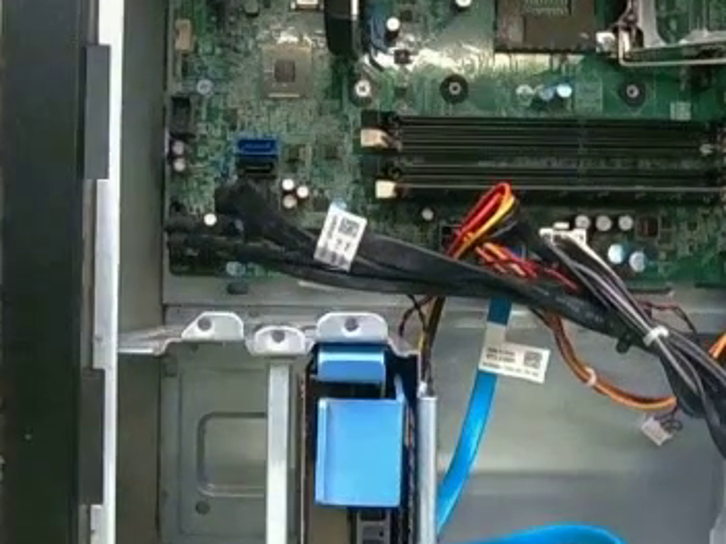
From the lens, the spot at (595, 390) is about 342mm away.
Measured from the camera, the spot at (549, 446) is 362mm away.
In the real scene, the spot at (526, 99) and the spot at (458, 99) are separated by 29mm, point to point.
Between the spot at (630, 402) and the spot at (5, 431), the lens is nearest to the spot at (5, 431).
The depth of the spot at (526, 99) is 347mm.
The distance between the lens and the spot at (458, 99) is 345mm.
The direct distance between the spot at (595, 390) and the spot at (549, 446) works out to 37mm.
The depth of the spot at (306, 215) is 342mm.
